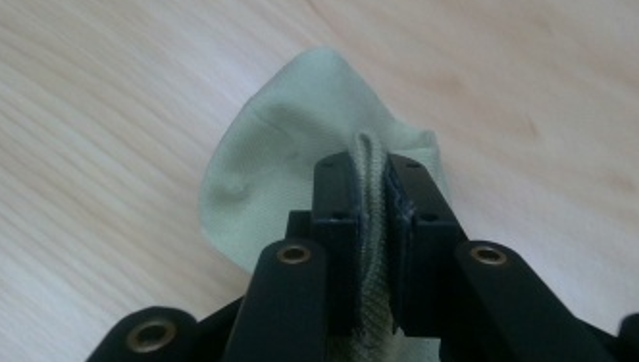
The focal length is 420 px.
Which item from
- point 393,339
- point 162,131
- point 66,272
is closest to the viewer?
point 393,339

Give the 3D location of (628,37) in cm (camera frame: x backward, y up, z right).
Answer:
(-22.2, 7.8, 16.8)

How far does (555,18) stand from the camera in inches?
8.77

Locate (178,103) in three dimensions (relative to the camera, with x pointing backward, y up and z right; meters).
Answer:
(-0.190, 0.036, -0.064)

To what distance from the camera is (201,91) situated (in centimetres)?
19.3

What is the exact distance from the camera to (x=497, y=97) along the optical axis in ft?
0.664

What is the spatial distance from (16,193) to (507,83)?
0.226m

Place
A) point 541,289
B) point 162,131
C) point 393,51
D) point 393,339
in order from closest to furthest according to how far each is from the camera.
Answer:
1. point 541,289
2. point 393,339
3. point 162,131
4. point 393,51

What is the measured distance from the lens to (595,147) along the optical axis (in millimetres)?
197

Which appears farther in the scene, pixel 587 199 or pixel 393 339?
pixel 587 199

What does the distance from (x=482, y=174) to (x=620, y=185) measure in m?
0.066

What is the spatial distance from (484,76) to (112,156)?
0.178 metres

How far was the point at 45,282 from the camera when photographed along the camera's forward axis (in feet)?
0.523

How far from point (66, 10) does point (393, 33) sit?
0.534ft

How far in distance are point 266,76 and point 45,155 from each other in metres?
0.101

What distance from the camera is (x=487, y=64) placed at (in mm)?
209

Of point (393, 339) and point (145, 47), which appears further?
point (145, 47)

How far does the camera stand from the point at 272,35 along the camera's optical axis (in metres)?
0.206

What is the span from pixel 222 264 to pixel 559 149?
161 mm

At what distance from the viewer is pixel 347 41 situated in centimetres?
20.8

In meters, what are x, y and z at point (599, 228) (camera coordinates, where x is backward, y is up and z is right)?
(-0.182, -0.021, 0.124)

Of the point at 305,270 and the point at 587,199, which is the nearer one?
the point at 305,270

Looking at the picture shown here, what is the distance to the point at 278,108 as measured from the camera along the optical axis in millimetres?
110
